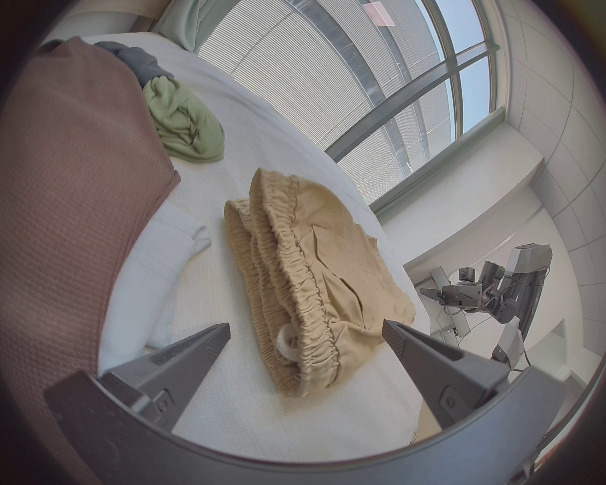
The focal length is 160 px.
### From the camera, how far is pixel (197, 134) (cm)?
~13.1 cm

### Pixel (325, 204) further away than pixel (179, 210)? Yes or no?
yes

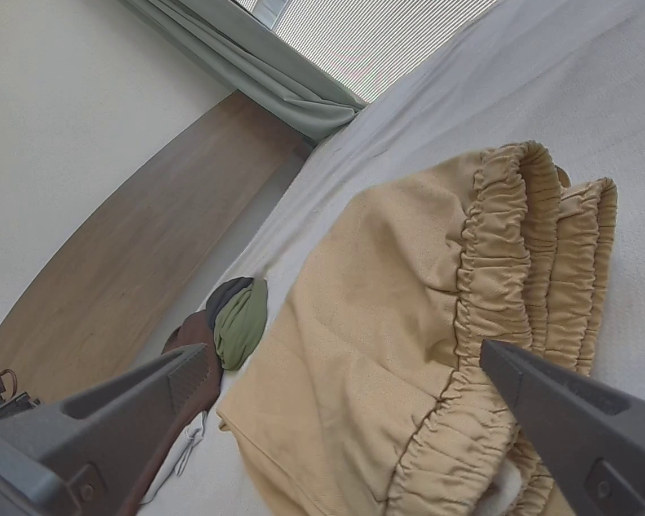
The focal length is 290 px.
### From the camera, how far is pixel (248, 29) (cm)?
~91.4 cm

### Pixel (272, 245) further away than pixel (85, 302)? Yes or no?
no

